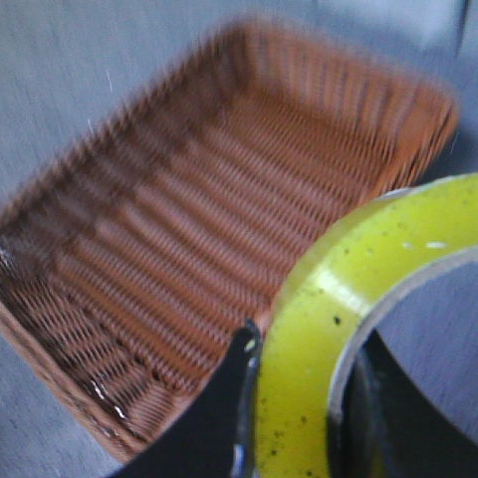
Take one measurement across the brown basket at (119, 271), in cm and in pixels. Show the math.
Physical size ≈ 32.8 cm
Edges: (33, 368), (346, 55)
Size in pixels = √((346 − 33)² + (368 − 55)²) = 443 px
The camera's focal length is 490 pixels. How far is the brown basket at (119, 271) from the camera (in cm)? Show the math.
Depth = focal length × physical size / size in pixels = 490 × 32.8 / 443 = 36.3 cm
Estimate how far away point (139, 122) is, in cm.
41.7
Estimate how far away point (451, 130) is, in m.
0.36
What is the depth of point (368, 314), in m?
0.08
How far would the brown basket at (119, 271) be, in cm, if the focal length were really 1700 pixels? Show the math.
Depth = focal length × physical size / size in pixels = 1700 × 32.8 / 443 = 125.9 cm
